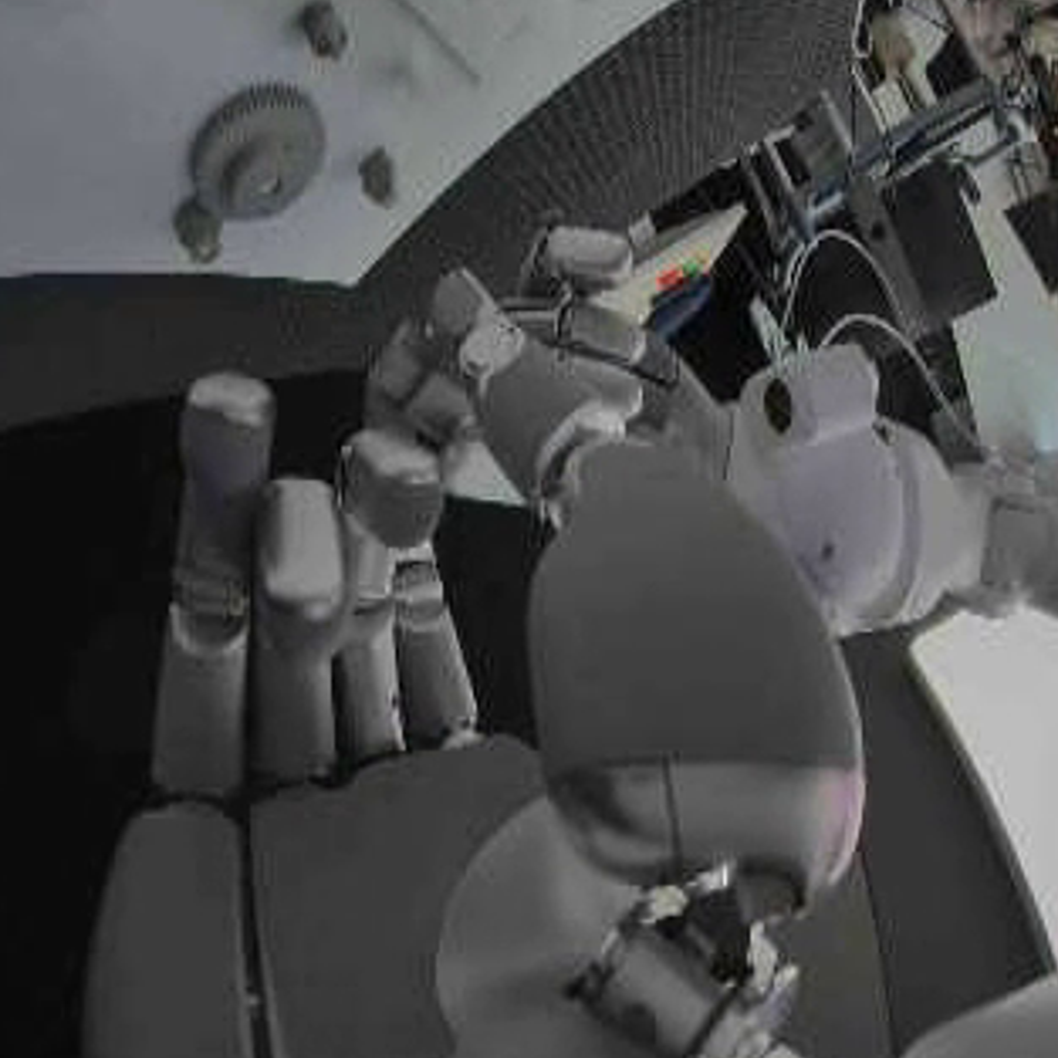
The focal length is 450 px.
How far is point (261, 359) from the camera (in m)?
0.360
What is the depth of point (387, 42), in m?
0.156
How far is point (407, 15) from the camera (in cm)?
14.8
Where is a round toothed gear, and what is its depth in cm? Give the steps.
Location: (258, 150)
Opposite edges: (256, 86), (256, 218)
Size in the image = 218 - 86 = 132 px
Actual size ≈ 4.6 cm
Distance from the camera = focal length * actual size / size in the image = 450 * 4.6 / 132 = 15.7 cm
